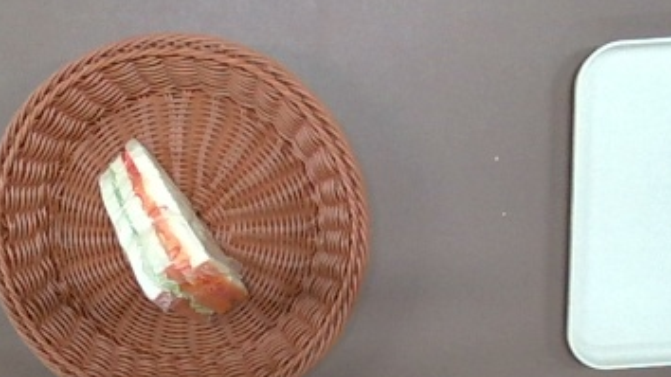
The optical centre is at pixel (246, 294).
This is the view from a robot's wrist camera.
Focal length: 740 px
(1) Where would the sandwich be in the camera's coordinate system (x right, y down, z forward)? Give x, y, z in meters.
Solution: (-0.049, -0.045, 0.501)
